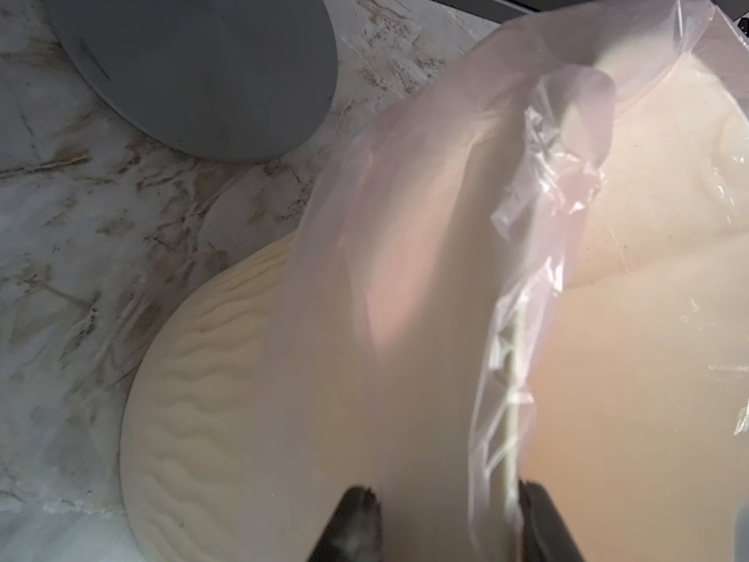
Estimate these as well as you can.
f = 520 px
Query: Is the plastic liner near (476, 336) at a distance of less than 2.6cm from the tips of the gripper fingers? Reply YES or NO.
Result: NO.
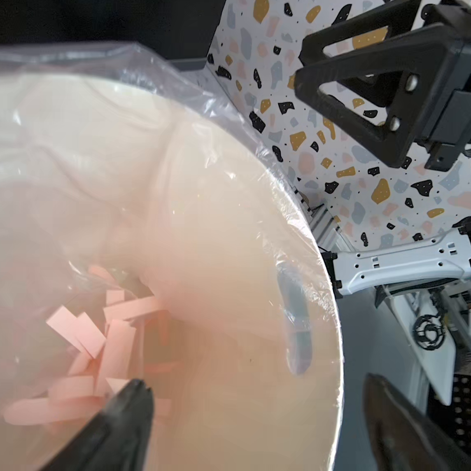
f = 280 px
Query: Is the sticky note near (61, 320) at a distance of less than 16cm from the tips of the gripper fingers? Reply YES or NO.
Result: NO.
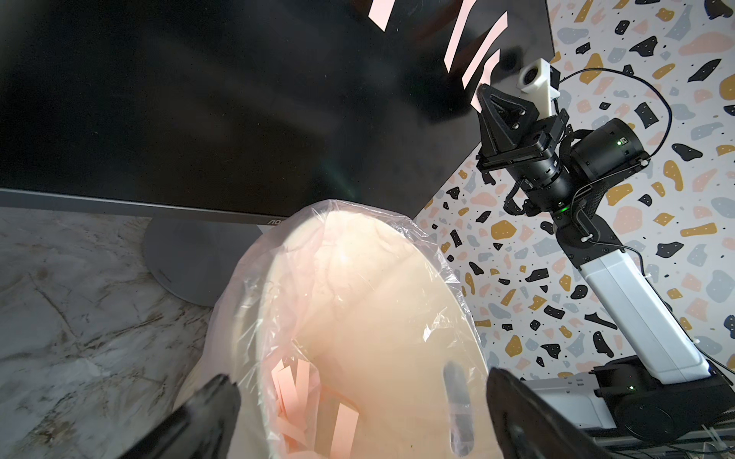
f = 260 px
Query: Is the sticky note near (345, 424) at a distance of less than 7cm from the tips of the gripper fingers? Reply YES or NO.
Result: NO.
